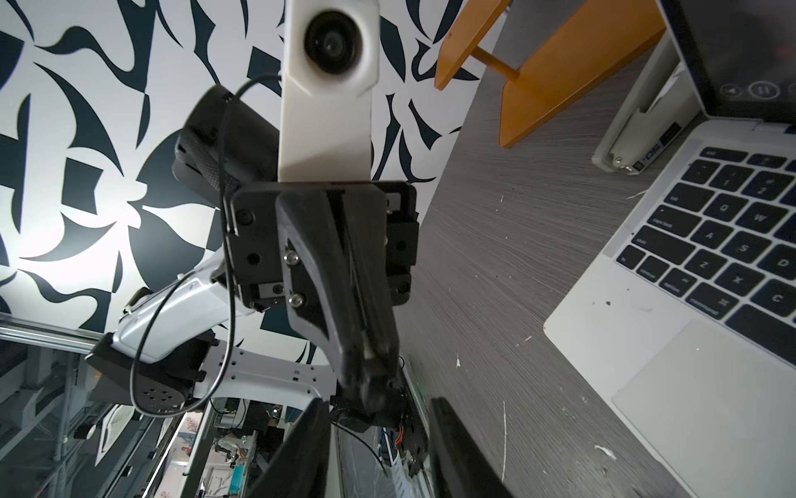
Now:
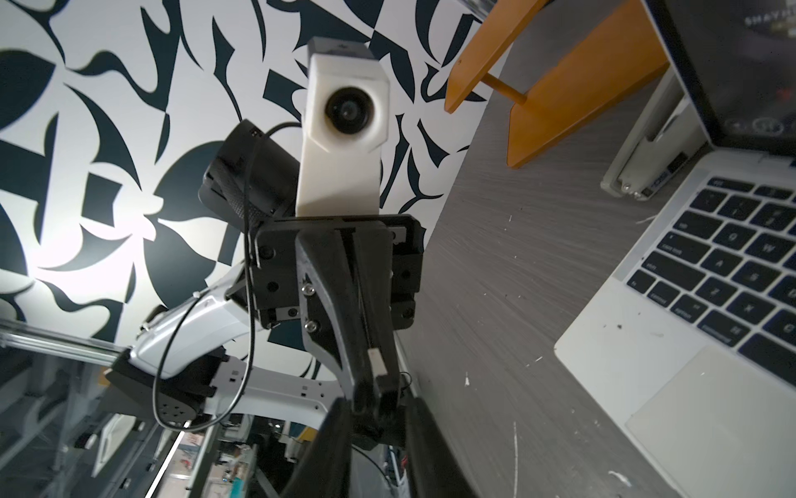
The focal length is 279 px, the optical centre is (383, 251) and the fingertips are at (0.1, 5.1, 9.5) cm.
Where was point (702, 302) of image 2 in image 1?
[691, 276]
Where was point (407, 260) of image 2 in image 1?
[402, 230]
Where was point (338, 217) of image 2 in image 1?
[325, 182]
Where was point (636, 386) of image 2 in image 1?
[623, 362]
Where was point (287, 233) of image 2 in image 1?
[266, 196]
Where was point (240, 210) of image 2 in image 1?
[215, 181]
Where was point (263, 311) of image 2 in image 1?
[244, 286]
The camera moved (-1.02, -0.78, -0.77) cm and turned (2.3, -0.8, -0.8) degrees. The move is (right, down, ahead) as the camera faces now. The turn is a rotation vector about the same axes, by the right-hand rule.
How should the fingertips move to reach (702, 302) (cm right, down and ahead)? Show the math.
Same point in image 1: (691, 276)
Lens distortion: small, but non-square pixels can throw off triangulation
Depth ≈ 20.9 cm
Right of the camera ≈ 24.1 cm
Down from the camera ≈ 3.6 cm
From the fingertips = (right, down, depth) − fingertips = (24.1, 3.6, 20.9) − (0.1, 5.1, 9.5) = (24.0, -1.5, 11.4) cm
Between the fingers? no
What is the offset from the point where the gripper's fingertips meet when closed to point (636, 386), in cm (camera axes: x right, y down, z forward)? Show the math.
Same point in image 1: (623, 362)
Lens distortion: small
With the camera's turn undone = (623, 362) rotated by (-2.3, 0.8, 0.8) degrees = (632, 380)
Shift in y = 380 − 386 = -6 px, too small to triangulate
Depth ≈ 23.0 cm
Right of the camera ≈ 21.0 cm
Down from the camera ≈ 10.5 cm
From the fingertips = (right, down, depth) − fingertips = (21.0, 10.5, 23.0) − (0.1, 5.1, 9.5) = (20.9, 5.4, 13.5) cm
Between the fingers? no
